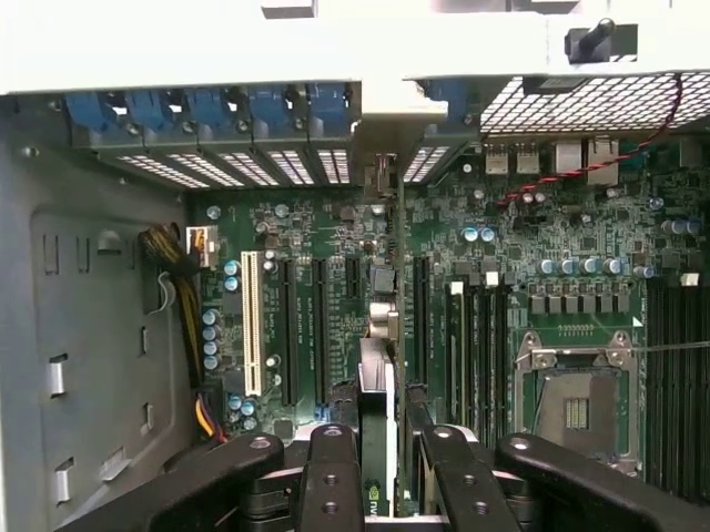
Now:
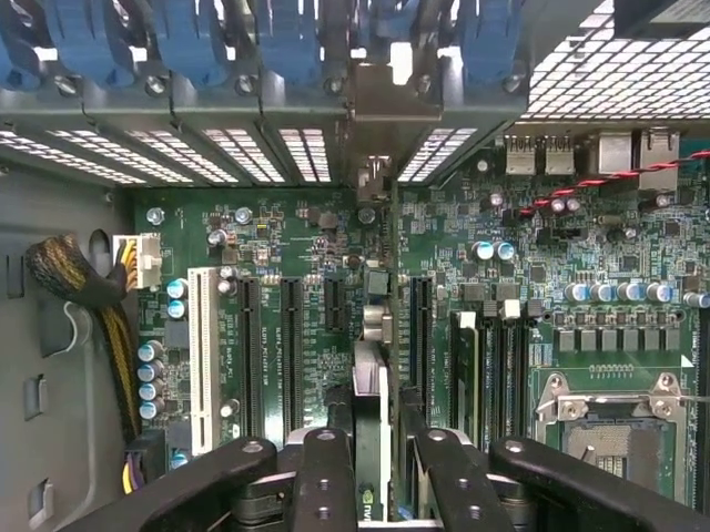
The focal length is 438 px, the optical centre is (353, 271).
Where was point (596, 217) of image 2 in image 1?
[560, 207]
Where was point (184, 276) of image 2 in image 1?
[237, 258]
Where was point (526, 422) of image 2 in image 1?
[507, 371]
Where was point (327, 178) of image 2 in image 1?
[347, 181]
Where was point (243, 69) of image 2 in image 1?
[297, 114]
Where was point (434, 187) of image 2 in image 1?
[430, 186]
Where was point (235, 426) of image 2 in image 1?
[277, 376]
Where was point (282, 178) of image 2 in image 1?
[312, 181]
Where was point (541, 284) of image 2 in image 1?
[518, 261]
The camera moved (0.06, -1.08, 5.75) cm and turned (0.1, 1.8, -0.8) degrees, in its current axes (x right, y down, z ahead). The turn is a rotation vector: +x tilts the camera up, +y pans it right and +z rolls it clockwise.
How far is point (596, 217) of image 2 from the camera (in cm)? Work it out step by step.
In image 1: (560, 207)
Lens distortion: small
Without the rotation = (560, 207) rotated by (-0.1, -1.8, 0.8) degrees = (544, 211)
Disparity in x = 544 - 596 = -52 px
Pixels from centre = 544 - 353 = 191 px
Depth = (focal length * move right - pixels from centre * move ahead) / disparity = (438 * 0.06 - 191 * 5.75) / (-52) = (26.28 - 1098.25) / (-52) = -1071.97 / (-52) = 20.6 cm
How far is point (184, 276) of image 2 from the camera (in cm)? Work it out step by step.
In image 1: (237, 258)
Lens distortion: small
Without the rotation = (237, 258) rotated by (-0.1, -1.8, 0.8) degrees = (222, 257)
Disparity in x = 222 - 184 = 38 px
Pixels from centre = 222 - 353 = -131 px
Depth = (focal length * move right - pixels from centre * move ahead) / disparity = (438 * 0.06 - (-131) * 5.75) / 38 = (26.28 - (-753.25)) / 38 = 779.53 / 38 = 20.5 cm
